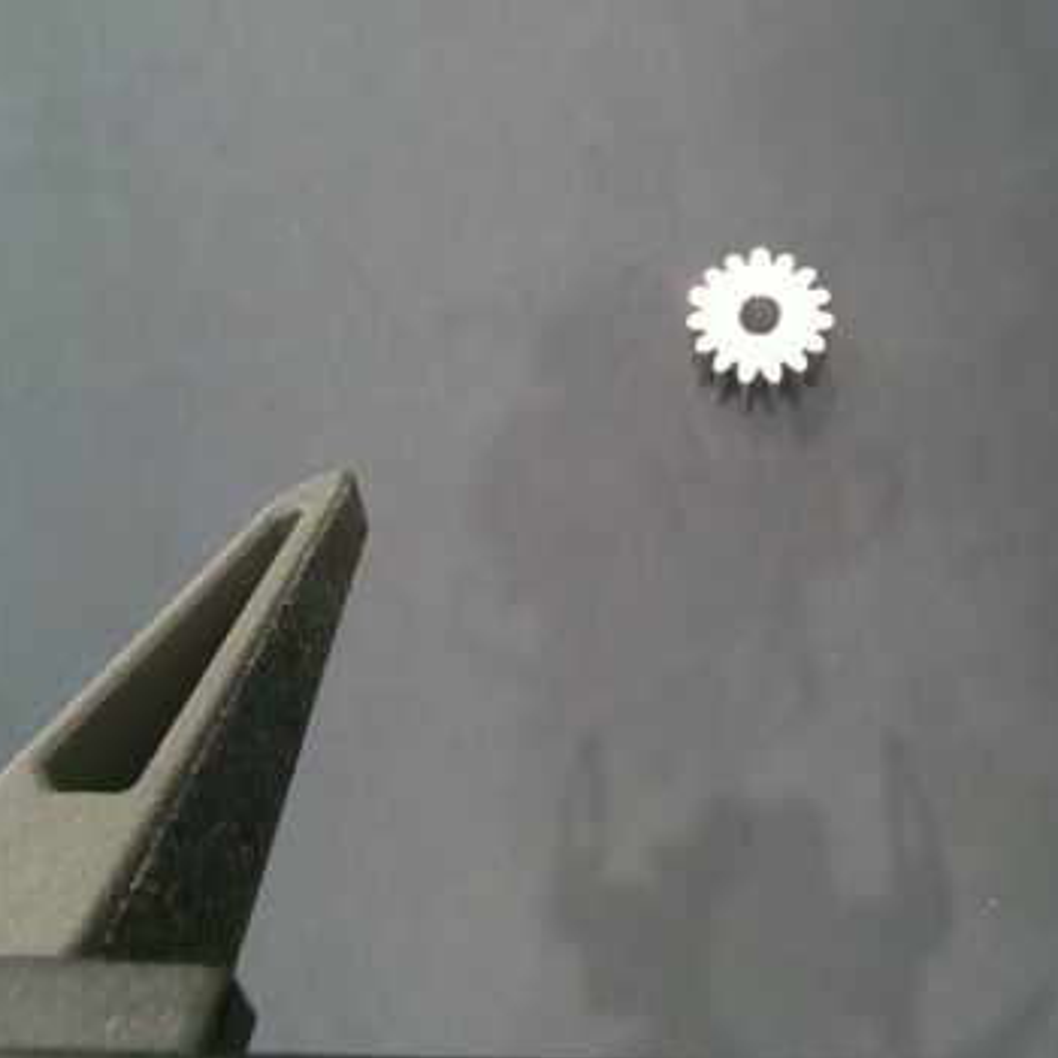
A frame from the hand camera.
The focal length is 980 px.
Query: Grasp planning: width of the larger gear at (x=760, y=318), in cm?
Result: 4.8
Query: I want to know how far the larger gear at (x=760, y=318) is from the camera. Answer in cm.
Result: 36.1
